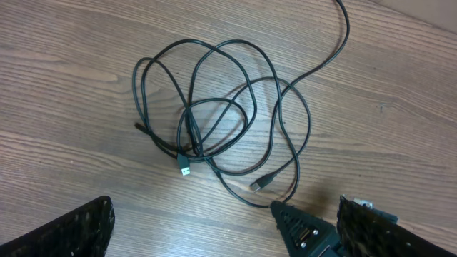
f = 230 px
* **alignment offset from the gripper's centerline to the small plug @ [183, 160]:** left by 7.0cm, down by 12.9cm
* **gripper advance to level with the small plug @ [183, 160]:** 22.7cm
